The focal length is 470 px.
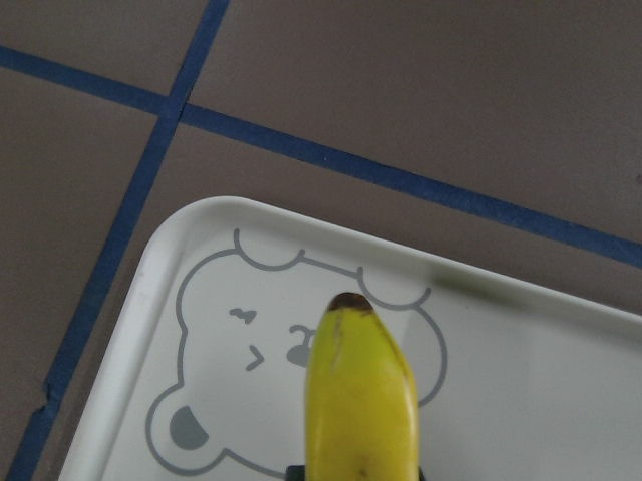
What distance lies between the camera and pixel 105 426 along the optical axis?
0.596 ft

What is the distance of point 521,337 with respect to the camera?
0.186m

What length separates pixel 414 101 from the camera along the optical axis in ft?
0.686

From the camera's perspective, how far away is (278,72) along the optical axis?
0.214m

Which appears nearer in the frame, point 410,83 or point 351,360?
point 351,360

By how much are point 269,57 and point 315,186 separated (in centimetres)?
6.6

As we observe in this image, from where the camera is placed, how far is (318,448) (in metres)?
0.116

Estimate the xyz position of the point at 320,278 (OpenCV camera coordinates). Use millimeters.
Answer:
(0, 15, 193)

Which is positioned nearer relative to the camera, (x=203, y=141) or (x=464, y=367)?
(x=464, y=367)

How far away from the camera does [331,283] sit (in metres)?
0.193

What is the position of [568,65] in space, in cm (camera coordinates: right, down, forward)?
(11.1, -8.0, 20.9)

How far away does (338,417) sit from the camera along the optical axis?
0.381 feet

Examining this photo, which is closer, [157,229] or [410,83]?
[157,229]

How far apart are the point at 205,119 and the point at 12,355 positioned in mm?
129

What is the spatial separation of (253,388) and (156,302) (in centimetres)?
5.3

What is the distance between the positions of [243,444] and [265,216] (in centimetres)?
9.0

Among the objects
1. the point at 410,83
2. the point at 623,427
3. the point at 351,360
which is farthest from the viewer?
the point at 410,83

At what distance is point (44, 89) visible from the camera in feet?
0.713

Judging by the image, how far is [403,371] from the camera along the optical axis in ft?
0.403

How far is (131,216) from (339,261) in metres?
0.092

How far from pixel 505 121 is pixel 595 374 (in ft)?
0.363

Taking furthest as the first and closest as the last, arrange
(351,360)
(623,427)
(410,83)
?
(410,83), (623,427), (351,360)

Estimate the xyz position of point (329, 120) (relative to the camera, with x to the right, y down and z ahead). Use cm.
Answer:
(0.4, -5.5, 20.9)
